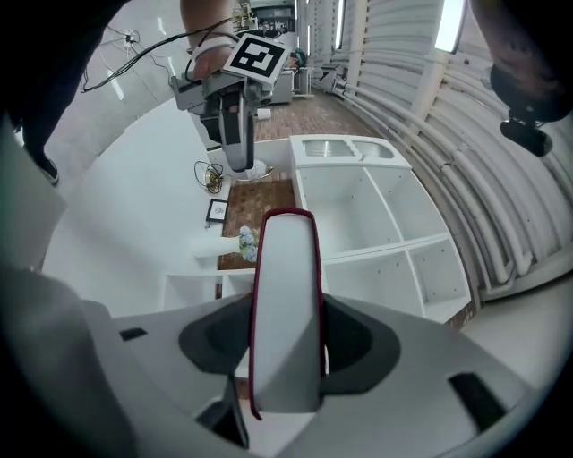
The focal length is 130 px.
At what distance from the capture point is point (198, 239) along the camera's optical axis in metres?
0.580

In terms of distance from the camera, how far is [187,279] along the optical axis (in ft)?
1.467

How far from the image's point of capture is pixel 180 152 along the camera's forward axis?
47.4 centimetres

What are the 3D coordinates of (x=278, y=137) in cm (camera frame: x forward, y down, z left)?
(131.1, -101.1, 11.1)

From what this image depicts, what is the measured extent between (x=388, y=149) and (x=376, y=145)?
0.075m

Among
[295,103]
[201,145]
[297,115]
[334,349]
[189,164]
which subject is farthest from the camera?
[295,103]

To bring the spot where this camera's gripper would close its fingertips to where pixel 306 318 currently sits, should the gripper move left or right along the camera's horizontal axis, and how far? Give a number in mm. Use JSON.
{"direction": "right", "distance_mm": 20}

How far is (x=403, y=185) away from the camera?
0.624m

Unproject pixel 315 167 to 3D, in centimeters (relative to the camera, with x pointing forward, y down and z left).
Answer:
(55.8, -27.2, -11.6)

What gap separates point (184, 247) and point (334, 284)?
675 mm

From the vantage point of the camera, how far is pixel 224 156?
2.396ft

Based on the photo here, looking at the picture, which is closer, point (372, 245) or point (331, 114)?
point (372, 245)

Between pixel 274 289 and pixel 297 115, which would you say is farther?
pixel 297 115

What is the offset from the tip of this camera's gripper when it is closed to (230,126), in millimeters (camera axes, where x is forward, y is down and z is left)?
(28, -180, 65)

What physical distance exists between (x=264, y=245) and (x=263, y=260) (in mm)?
13

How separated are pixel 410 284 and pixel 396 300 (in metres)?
0.107

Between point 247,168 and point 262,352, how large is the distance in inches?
10.54

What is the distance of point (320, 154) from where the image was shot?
590mm

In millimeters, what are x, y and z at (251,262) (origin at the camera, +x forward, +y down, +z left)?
(690, 173, 200)

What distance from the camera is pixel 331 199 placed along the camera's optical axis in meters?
0.768

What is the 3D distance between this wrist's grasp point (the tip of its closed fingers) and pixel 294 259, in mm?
30

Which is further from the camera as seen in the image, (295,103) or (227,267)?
(295,103)

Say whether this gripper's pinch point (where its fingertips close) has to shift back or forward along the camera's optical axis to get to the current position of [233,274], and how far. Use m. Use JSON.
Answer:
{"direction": "forward", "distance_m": 0.261}

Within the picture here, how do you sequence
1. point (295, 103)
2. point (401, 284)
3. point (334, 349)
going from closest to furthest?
point (334, 349)
point (401, 284)
point (295, 103)

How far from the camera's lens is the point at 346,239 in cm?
65.6

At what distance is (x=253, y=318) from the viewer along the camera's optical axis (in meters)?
0.092

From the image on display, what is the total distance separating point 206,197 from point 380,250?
34.09 inches
